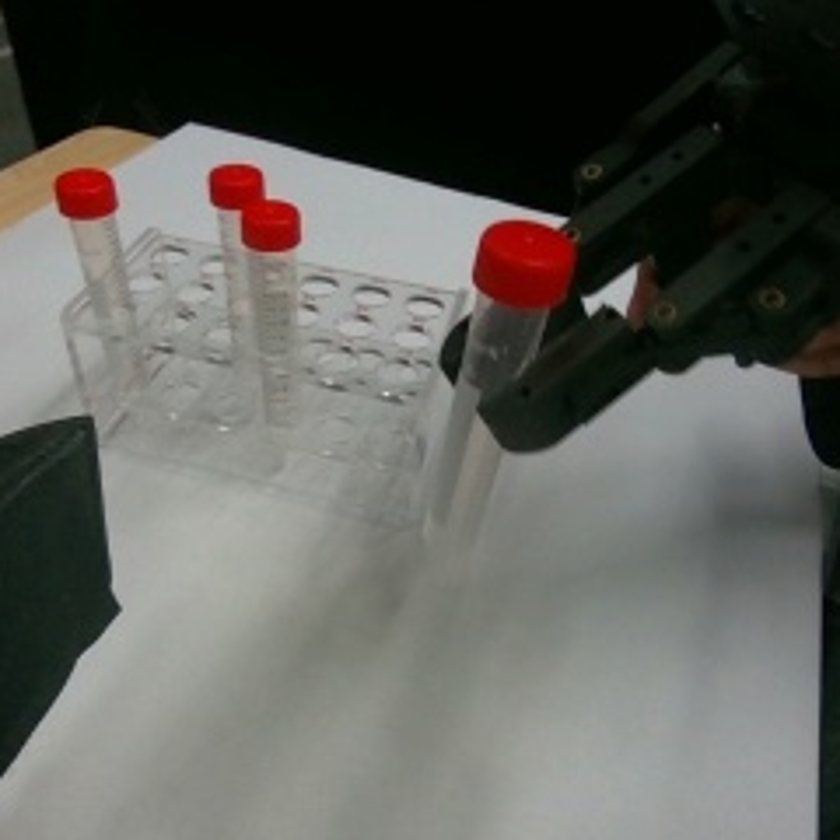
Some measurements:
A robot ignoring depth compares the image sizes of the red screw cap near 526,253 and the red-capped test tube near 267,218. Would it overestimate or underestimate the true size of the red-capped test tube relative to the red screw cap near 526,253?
underestimate

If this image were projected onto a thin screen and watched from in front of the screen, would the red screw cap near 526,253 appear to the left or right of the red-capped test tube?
right

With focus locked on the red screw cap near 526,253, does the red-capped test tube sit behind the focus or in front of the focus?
behind the focus

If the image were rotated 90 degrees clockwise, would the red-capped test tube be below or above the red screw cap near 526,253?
above

